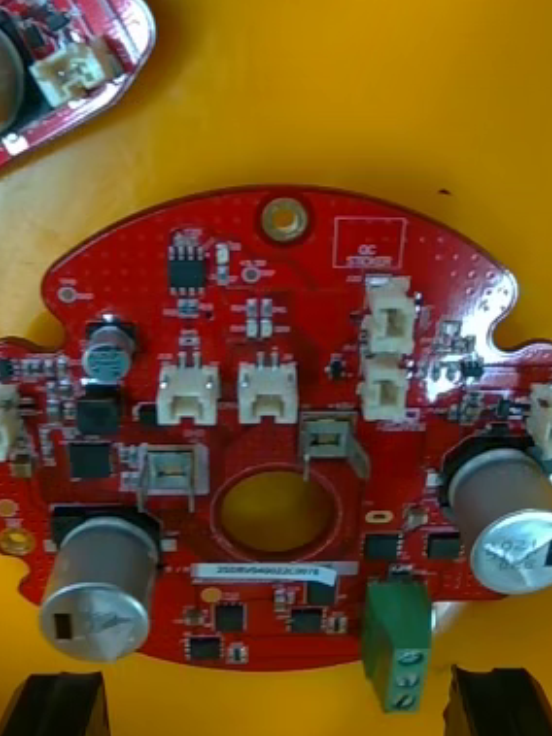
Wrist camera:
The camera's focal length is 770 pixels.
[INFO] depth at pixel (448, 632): 0.14 m
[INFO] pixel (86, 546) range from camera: 0.12 m
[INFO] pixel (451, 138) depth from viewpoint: 0.11 m
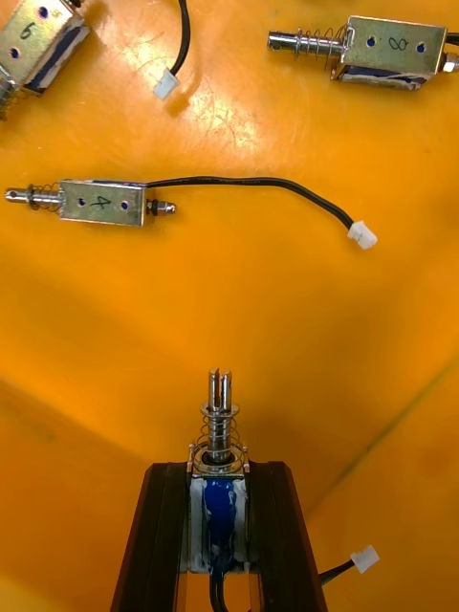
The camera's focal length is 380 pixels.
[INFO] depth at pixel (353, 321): 0.15 m
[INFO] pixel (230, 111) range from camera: 0.13 m
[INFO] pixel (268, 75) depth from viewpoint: 0.13 m
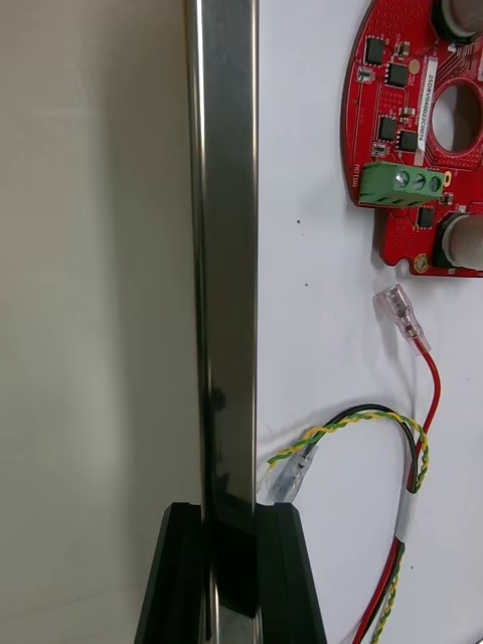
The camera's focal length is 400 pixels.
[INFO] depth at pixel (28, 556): 0.14 m
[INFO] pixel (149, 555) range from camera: 0.15 m
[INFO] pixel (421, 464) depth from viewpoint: 0.19 m
